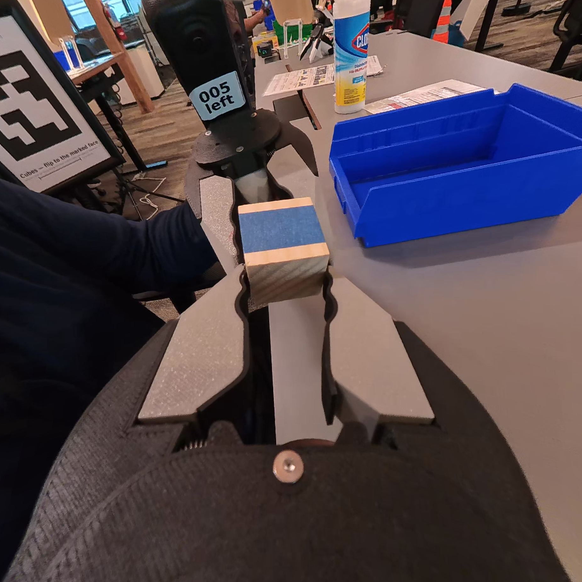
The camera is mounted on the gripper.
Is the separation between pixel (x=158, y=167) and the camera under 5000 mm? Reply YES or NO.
YES.

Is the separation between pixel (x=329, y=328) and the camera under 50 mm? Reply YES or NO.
NO.

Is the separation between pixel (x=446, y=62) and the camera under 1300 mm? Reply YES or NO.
YES.

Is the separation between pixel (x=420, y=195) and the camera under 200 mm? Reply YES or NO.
NO.

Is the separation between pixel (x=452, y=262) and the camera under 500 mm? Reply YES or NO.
YES.

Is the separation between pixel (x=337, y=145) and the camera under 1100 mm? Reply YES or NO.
YES.

